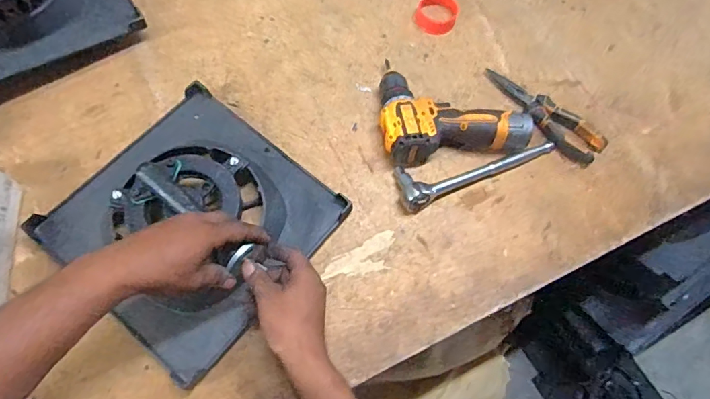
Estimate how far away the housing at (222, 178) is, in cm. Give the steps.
Edge pixels: (278, 148), (111, 314)
True span across the line of sight ≈ 29.2 cm
Apparent span = sqrt((278 - 111)^2 + (314 - 148)^2) = 235 px
Focal length ≈ 450 px
Distance from the camera = focal length * true span / apparent span = 450 * 29.2 / 235 = 55.9 cm
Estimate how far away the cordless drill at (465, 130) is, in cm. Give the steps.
Edge pixels: (378, 92), (530, 141)
True span across the line of sight ≈ 23.3 cm
Apparent span = sqrt((530 - 378)^2 + (141 - 92)^2) = 160 px
Distance from the camera = focal length * true span / apparent span = 450 * 23.3 / 160 = 65.5 cm
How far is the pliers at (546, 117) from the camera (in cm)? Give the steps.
Edge pixels: (486, 68), (594, 158)
True span across the line of sight ≈ 21.2 cm
Apparent span = sqrt((594 - 486)^2 + (158 - 68)^2) = 141 px
Distance from the camera = focal length * true span / apparent span = 450 * 21.2 / 141 = 67.7 cm
